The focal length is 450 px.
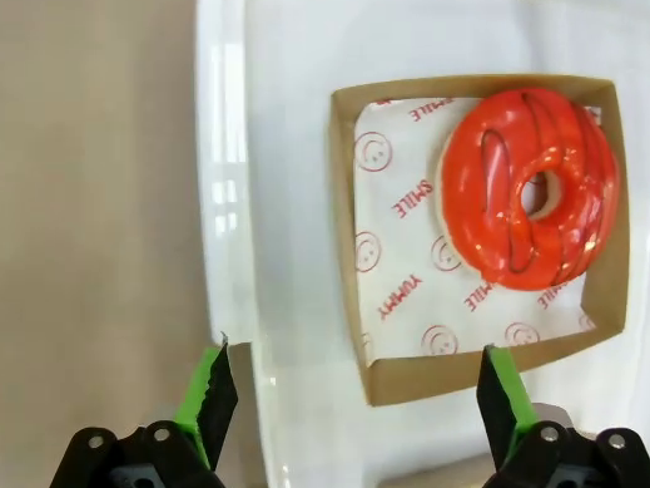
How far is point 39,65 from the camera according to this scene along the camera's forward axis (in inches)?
6.88

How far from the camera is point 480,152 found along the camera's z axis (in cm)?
17.0

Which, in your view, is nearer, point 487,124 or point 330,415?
point 487,124

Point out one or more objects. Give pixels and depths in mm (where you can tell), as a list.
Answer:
- cardboard box [445,374]: 199 mm
- red donut [526,187]
- white tray [272,72]: 182 mm

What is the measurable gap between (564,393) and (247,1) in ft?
0.87

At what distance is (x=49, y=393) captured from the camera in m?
0.20

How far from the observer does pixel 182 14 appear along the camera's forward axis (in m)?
0.18

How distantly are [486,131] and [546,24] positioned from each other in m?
0.09

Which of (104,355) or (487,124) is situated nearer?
(487,124)

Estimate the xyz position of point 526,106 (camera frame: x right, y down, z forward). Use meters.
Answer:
(0.083, -0.057, 0.168)

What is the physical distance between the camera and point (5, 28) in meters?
0.17

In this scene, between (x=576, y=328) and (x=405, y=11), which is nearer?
(x=405, y=11)

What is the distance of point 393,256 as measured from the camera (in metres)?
0.20

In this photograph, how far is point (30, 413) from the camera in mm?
198

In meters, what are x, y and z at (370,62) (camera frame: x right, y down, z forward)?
(0.019, -0.080, 0.188)

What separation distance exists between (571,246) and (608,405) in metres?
0.14

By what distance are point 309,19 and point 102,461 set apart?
179 millimetres

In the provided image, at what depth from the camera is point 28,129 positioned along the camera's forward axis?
17.9 centimetres
